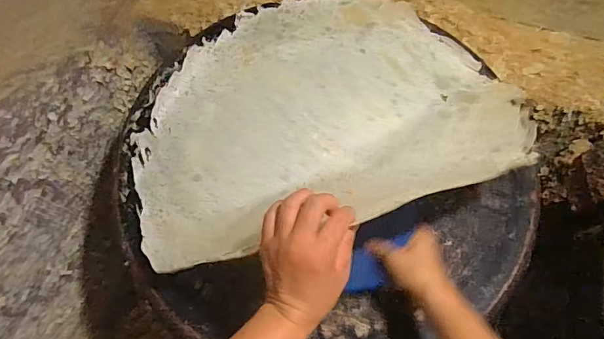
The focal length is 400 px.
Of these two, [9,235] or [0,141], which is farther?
[9,235]

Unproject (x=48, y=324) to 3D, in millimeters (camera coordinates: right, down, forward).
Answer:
(-527, 323, 858)

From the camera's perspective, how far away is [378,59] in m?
0.655

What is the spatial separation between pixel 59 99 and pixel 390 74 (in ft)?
1.957

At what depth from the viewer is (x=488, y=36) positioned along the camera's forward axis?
0.788m

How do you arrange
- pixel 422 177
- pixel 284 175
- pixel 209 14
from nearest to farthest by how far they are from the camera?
1. pixel 422 177
2. pixel 284 175
3. pixel 209 14

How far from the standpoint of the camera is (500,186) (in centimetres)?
56.0

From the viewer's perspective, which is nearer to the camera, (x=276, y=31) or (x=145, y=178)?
(x=145, y=178)

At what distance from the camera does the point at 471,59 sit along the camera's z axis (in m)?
0.640

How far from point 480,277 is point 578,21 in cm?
57.5

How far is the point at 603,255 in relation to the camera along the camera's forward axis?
22.16 inches

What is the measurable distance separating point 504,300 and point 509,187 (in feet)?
0.505

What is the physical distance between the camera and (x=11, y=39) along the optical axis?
0.617 meters

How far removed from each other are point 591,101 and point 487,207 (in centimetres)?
39.1

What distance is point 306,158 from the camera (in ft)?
1.961

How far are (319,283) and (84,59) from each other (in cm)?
68.7

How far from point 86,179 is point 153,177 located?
367 millimetres

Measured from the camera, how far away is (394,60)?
653 millimetres

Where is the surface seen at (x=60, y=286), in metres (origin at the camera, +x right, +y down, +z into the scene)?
(-0.514, 0.249, 0.875)

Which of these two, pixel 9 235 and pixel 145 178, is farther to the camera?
pixel 9 235

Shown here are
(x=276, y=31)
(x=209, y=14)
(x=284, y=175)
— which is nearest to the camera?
(x=284, y=175)

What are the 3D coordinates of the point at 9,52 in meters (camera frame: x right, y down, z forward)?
(-0.445, -0.179, 0.620)

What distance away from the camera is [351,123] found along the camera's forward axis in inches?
24.06
